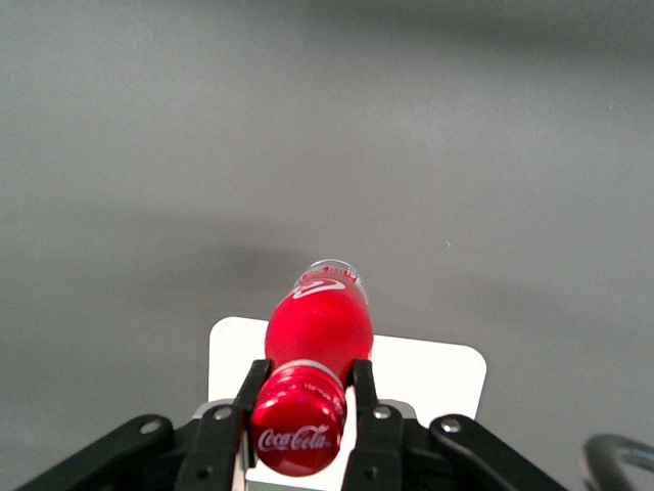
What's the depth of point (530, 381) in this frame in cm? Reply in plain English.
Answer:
54.0 cm, roughly.
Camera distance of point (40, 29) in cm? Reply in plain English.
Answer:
About 45.4 cm from the camera.
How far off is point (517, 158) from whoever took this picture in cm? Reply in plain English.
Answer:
Looks like 46.8 cm.
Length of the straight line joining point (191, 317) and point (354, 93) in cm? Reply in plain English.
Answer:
Just about 36.0 cm.
